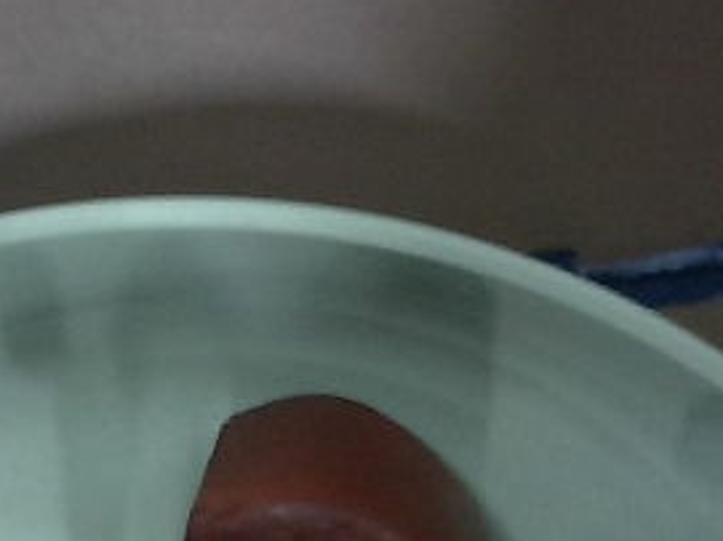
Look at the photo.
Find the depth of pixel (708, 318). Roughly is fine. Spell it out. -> Sixteen centimetres
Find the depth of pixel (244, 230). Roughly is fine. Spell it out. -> Thirteen centimetres
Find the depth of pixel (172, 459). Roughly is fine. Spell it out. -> Sixteen centimetres
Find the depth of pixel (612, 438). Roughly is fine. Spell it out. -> Fifteen centimetres
